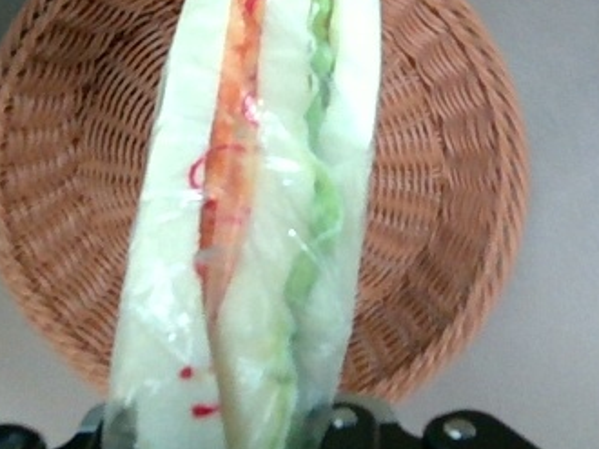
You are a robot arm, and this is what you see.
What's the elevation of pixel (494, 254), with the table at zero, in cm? 4.8 centimetres.
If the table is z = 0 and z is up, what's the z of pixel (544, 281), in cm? 0.0 centimetres.
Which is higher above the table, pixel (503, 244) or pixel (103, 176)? Pixel (503, 244).
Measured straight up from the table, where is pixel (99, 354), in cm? 4.9 centimetres.
